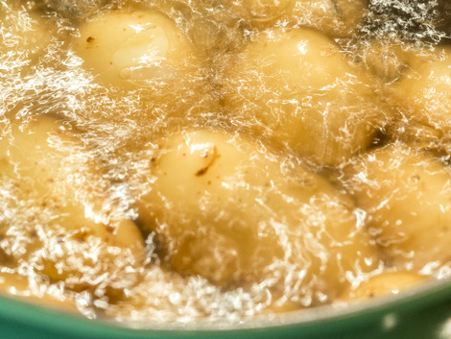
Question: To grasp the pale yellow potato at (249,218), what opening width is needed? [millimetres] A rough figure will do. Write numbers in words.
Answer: forty-five millimetres

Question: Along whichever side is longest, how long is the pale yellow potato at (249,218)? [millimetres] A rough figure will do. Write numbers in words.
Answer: seventy-eight millimetres

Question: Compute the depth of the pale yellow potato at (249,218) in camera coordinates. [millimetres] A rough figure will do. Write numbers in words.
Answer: three hundred twenty-seven millimetres

